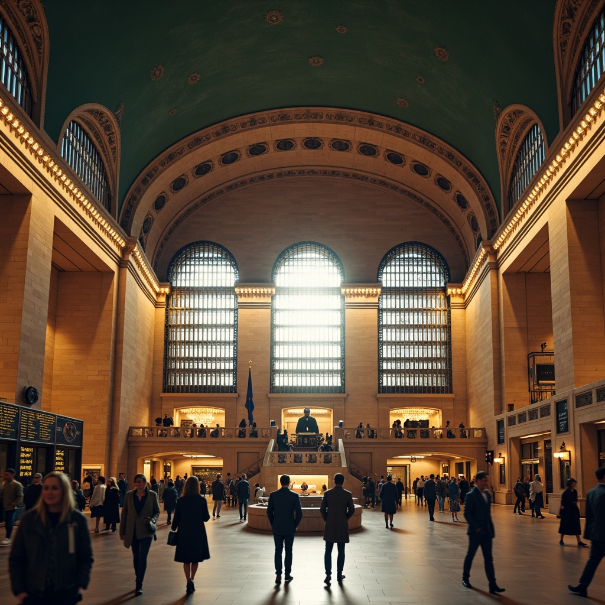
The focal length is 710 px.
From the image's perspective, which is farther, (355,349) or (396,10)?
(355,349)

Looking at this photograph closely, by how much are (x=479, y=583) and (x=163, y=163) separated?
25.6 meters

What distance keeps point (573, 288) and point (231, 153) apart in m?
19.1

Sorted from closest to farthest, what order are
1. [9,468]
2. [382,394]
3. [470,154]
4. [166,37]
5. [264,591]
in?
[264,591], [9,468], [166,37], [470,154], [382,394]

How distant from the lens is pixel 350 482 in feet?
90.0

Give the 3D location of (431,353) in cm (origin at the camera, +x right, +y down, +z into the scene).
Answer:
(659, 262, 3616)

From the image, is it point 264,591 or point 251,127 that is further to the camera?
point 251,127

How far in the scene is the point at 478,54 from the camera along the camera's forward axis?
2345 centimetres

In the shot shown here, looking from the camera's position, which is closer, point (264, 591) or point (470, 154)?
point (264, 591)

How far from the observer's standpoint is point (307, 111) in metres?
31.7

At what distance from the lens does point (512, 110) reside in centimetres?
2456

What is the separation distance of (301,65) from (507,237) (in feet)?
34.7

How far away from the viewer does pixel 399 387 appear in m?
35.7

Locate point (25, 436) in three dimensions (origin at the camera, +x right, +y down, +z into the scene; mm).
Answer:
(-6953, 3369, 17672)

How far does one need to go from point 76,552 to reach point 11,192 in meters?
17.0

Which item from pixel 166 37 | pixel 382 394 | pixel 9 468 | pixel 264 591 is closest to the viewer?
pixel 264 591

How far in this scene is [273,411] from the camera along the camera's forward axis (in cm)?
3516

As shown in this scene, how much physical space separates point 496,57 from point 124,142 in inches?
553

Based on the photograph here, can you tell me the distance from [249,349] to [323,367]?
153 inches

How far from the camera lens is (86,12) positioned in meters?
19.8

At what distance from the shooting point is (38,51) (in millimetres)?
19516

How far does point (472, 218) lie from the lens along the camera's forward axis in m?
33.3

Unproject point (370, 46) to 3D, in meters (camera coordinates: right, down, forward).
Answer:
(2.51, -9.49, 26.19)
